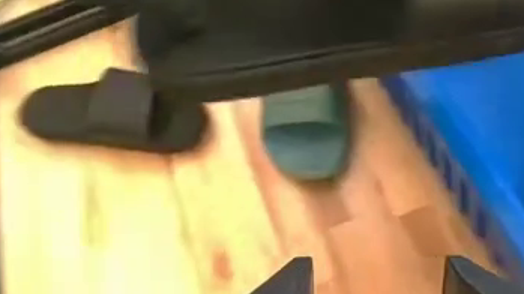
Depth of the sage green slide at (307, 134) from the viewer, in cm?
55.4
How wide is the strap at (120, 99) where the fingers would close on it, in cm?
7.9
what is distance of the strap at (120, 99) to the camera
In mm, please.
585
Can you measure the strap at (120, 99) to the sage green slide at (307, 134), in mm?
233
